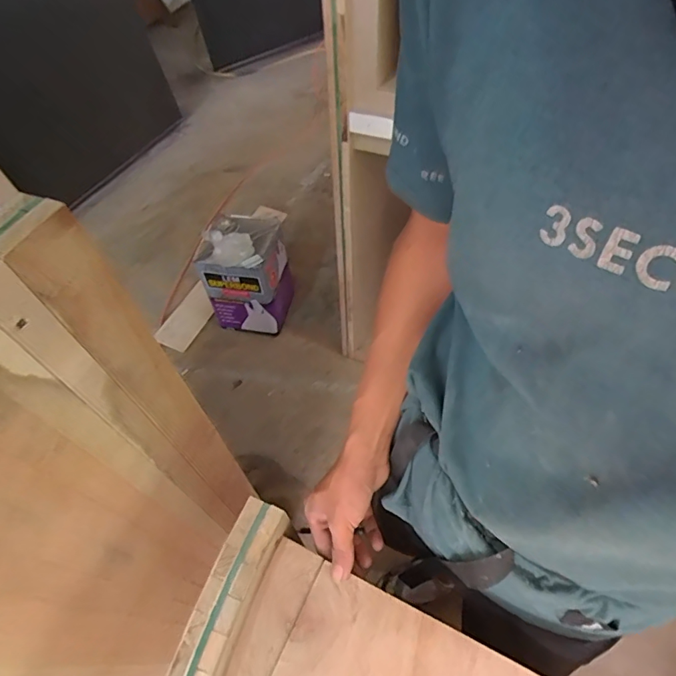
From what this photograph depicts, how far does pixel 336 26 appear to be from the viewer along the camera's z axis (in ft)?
2.482

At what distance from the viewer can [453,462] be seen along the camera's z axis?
362mm

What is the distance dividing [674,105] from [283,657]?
50.6 cm

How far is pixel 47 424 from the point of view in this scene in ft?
1.206

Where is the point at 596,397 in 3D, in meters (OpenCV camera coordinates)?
(0.131, 0.030, 0.231)

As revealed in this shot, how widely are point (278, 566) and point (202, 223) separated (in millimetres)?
2554

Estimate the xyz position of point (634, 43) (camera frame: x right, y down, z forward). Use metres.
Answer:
(0.098, -0.097, 0.150)

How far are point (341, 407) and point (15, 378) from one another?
4.256 ft

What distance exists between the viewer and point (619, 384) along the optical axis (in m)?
0.218

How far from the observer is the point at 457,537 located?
418 mm

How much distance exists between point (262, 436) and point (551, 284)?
1.485 meters

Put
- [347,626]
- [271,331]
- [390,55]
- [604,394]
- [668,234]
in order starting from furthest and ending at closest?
[271,331]
[390,55]
[347,626]
[604,394]
[668,234]

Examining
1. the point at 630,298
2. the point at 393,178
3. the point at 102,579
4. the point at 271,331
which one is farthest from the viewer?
the point at 271,331

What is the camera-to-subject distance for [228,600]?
1.432ft

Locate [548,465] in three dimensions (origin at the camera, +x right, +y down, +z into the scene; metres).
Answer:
(0.136, 0.082, 0.293)

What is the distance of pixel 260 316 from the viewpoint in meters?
1.744

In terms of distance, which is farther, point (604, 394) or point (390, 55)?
point (390, 55)

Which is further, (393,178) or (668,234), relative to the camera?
(393,178)

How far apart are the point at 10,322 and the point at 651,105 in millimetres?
374

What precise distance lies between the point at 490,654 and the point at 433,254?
38.4 centimetres

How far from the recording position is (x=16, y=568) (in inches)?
15.51

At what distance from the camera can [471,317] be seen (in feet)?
1.021

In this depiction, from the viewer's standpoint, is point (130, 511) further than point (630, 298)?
Yes
